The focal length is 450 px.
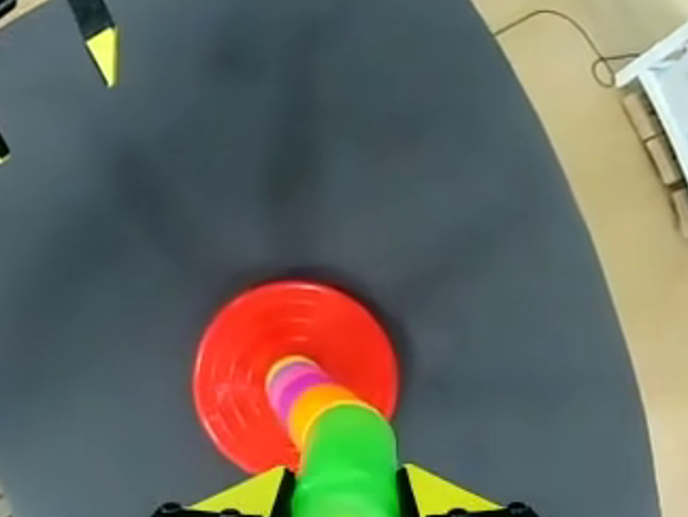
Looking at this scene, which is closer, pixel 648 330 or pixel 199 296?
pixel 199 296

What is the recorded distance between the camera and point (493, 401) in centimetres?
39.0

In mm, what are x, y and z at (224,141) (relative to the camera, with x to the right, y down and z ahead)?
(-110, -110, 400)

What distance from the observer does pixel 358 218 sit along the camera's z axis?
1.320ft

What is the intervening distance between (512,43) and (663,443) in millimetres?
1485

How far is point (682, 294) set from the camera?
1.267 meters

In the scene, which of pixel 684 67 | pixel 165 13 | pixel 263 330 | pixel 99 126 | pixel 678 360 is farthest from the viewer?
pixel 678 360

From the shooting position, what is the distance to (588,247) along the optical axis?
1.394ft

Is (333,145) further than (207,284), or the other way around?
(333,145)

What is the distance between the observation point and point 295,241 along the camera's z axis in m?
0.393

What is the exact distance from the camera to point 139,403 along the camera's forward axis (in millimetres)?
355

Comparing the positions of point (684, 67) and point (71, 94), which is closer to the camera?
point (71, 94)

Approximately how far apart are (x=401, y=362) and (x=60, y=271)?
0.330 meters

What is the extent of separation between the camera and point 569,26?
1.375 m

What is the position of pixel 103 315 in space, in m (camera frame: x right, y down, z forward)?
(-0.218, 0.047, 0.364)

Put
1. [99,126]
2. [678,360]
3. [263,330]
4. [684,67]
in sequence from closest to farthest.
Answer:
[263,330]
[99,126]
[684,67]
[678,360]

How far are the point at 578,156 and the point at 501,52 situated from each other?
1.022 metres

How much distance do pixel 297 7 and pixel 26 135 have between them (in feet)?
1.040

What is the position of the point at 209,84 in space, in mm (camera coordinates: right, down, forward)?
(-132, -174, 408)

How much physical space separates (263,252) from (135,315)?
0.422ft

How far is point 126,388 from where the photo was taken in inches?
14.03

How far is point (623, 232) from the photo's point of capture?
1.270 metres

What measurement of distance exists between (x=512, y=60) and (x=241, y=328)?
1359 mm
